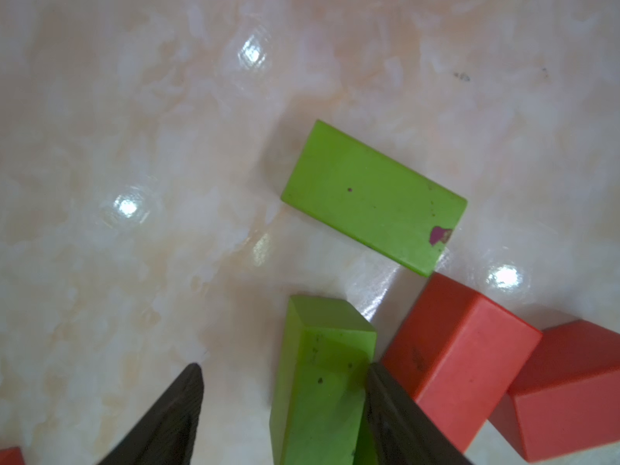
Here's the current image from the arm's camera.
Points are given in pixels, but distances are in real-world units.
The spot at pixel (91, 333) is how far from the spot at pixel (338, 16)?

18 centimeters

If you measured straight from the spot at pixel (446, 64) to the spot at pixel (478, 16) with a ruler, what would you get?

2 centimeters

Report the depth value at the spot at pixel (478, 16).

12 centimeters

